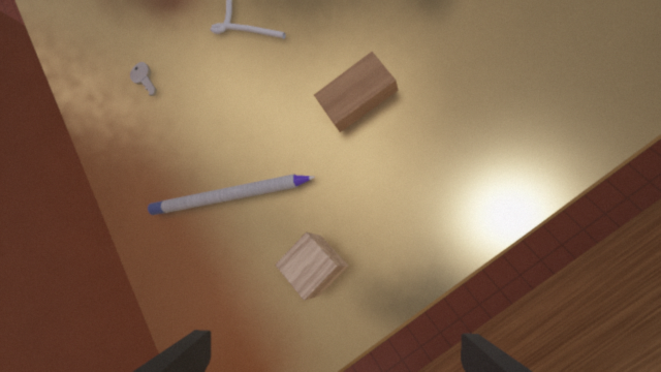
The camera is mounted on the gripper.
> Depth estimate for the key @ (143, 76), please. No need to be exact. Tell me briefly.
It's roughly 31 cm from the lens.
> Find the depth of the cube @ (311, 266). No need to be exact. Tell me briefly.
Its depth is about 20 cm.
> need distance the key @ (143, 76) to pixel (362, 205)
No need to be exact. Tell me briefly.
Roughly 24 cm.
> Could you estimate how far the block @ (356, 91) is from the camera? No need to be exact. Tell me briefly.
The block @ (356, 91) sits about 23 cm away.
> From this vantage point, how far off is the pen @ (228, 193)? No need to be exact. Tell me briefly.
Estimated at 25 cm.
> Find the distance between pixel (151, 328) and the camera. No need to be exact. Tell me briefly.
26 cm from the camera.
> Is pixel (277, 202) or pixel (660, 176) the nearer one? Tell me briefly.
The closer one is pixel (277, 202).
> How far is it from the pen @ (228, 193) over to the cube @ (311, 266)? No need to be exact. Tell me briefly.
Best guess: 9 cm.
